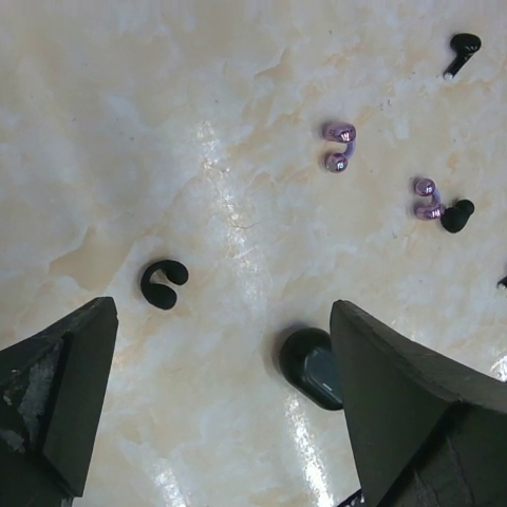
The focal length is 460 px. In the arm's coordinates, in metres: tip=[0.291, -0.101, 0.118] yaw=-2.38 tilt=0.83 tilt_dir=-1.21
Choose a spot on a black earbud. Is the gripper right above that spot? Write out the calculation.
Black earbud: pixel (161, 296)
Where the gripper would land: (142, 267)
Error right in the image ≈ 0.007 m
Error up in the image ≈ -0.015 m
Image right, in the arm's axes = (cos(yaw), sin(yaw)) = (cos(-2.38), sin(-2.38)) = (-0.724, -0.690)
Image up, in the arm's axes = (-sin(yaw), cos(yaw)) = (0.690, -0.724)
Move = error right * image right + error up * image up = 0.007 * (-0.724, -0.690) + (-0.015) * (0.690, -0.724) = (-0.015, 0.006) m
Goal = tip + move = (0.291, -0.101) + (-0.015, 0.006) = (0.276, -0.095) m
Length of the move = sqrt((-0.015)^2 + 0.006^2) = 0.016 m
Lined up (within 0.02 m)? 0.016 < 0.02, so yes
